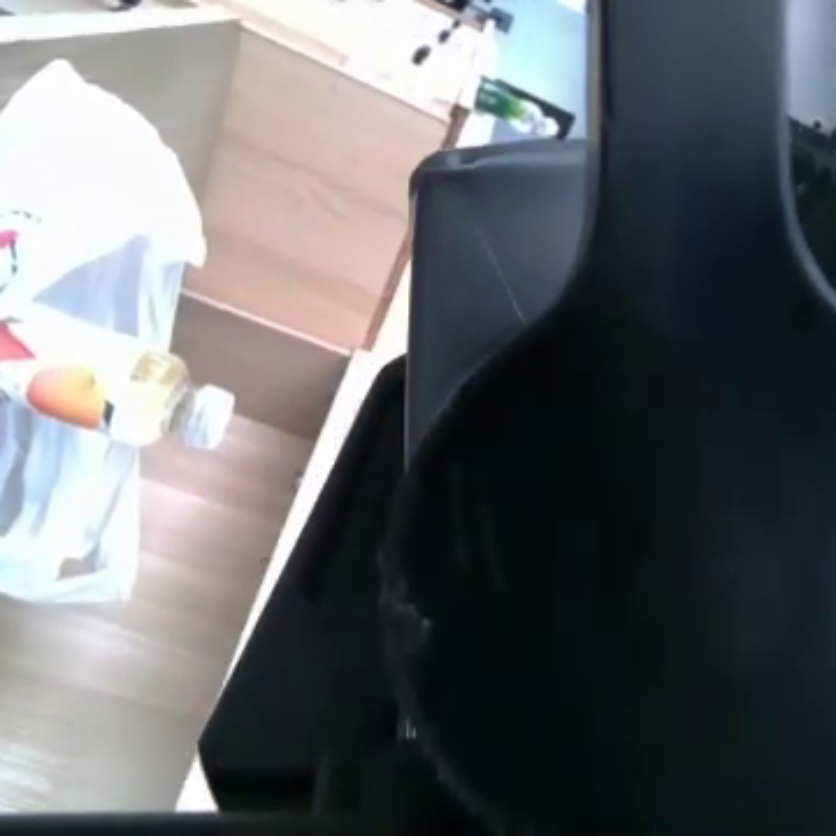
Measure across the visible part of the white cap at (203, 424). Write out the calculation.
Actual size ~ 3.7 cm
Edge pixels: (196, 446), (215, 389)
Size in the image = sqrt((215 - 196)**2 + (446 - 389)**2) = 60 px
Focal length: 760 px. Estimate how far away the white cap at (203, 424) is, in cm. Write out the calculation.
Distance from the camera = focal length * actual size / size in the image = 760 * 3.7 / 60 = 46.9 cm
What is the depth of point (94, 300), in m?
0.57
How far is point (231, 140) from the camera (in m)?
0.87
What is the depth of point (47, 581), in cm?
53.5
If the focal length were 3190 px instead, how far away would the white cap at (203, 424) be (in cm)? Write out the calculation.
Distance from the camera = focal length * actual size / size in the image = 3190 * 3.7 / 60 = 196.7 cm
